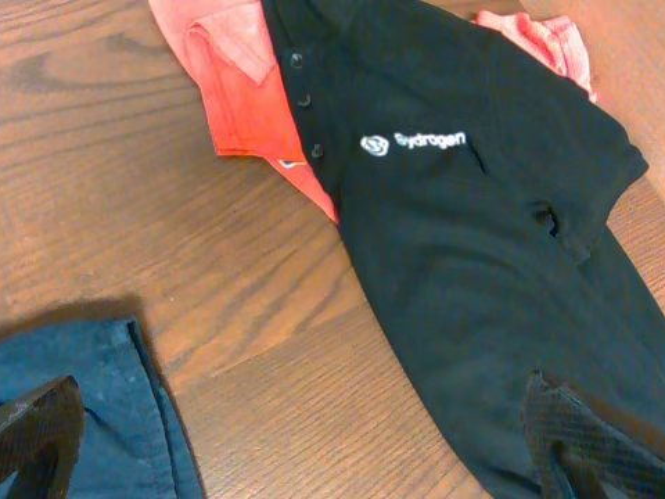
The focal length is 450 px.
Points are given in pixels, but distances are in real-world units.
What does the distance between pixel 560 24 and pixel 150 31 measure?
371 millimetres

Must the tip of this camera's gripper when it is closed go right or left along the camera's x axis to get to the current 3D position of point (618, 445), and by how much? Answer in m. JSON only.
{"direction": "right", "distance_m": 0.049}

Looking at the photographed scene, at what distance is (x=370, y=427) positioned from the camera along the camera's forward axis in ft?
1.019

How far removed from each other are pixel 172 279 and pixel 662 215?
42.9 cm

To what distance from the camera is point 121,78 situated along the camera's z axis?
0.346 m

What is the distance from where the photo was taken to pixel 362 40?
0.381 meters

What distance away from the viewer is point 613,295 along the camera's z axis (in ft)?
1.229

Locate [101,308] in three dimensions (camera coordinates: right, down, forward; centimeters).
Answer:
(-15.7, 4.0, 29.3)

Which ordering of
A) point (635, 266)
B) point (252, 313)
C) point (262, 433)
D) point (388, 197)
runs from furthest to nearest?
point (635, 266), point (388, 197), point (252, 313), point (262, 433)

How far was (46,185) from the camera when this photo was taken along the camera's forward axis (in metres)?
0.309

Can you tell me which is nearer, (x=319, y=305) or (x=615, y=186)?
(x=319, y=305)

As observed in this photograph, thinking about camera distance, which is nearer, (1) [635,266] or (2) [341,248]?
(2) [341,248]

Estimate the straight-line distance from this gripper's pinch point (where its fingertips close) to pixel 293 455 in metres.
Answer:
0.225

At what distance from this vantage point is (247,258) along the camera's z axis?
32.6 cm

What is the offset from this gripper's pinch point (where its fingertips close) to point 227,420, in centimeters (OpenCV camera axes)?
(-6.2, 7.8, 19.7)

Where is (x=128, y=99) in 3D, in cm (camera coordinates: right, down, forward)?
(-16.2, -11.9, 34.3)

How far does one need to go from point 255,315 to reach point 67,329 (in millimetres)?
120

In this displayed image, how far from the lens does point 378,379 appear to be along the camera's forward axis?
32.2 centimetres

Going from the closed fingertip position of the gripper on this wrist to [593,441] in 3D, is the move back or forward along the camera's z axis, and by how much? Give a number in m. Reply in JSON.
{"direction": "back", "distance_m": 0.022}

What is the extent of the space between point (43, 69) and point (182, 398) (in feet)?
0.903

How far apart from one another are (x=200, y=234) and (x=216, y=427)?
0.134m

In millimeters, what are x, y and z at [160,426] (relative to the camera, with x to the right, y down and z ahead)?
(-109, 112, 275)

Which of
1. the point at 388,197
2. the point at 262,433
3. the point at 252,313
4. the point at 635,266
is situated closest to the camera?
the point at 262,433

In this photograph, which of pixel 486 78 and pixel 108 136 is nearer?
pixel 108 136

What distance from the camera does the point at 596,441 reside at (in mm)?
72

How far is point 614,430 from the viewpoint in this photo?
0.231 ft

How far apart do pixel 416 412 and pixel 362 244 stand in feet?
0.409
